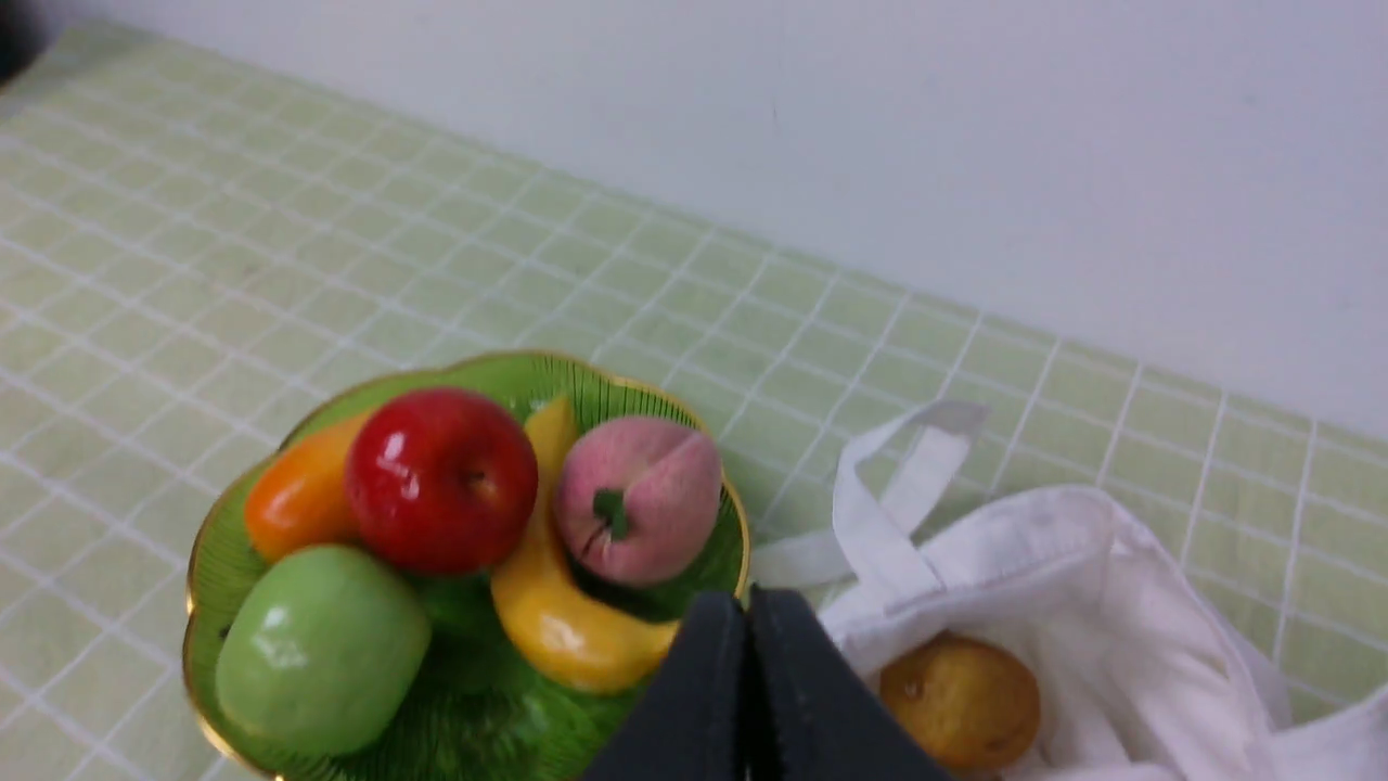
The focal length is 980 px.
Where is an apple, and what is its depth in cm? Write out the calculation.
Location: (440, 457)
Endpoints: (346, 481), (537, 481)
Size in pixels = 537 - 346 = 191 px
Actual size ≈ 8.0 cm
Distance from the camera = focal length · actual size / size in pixels = 980 · 8.0 / 191 = 41.0 cm
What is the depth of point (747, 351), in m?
0.61
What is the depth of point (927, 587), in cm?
36.1
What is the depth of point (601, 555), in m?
0.45
